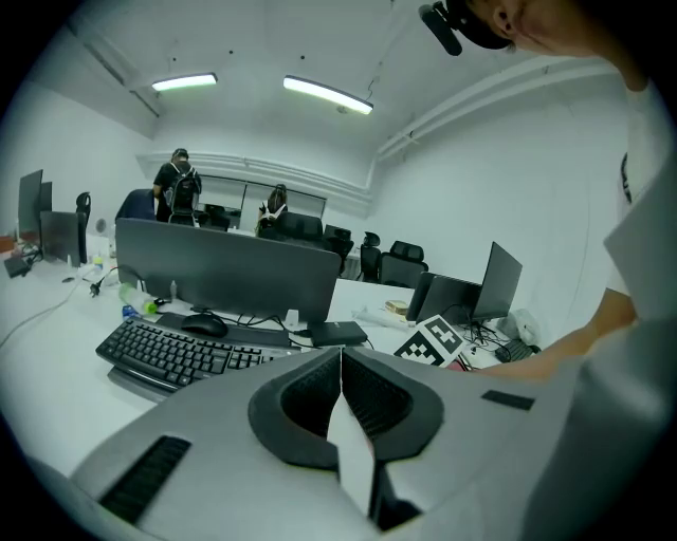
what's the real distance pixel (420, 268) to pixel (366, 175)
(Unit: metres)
About 2.505 m
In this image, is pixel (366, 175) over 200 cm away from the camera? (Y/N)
Y
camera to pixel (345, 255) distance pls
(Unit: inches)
About 111.5 in
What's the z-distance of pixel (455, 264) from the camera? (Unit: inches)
About 59.0 in
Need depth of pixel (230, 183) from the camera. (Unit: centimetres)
About 274.1 cm
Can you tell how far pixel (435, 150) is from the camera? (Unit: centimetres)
About 182.9 cm
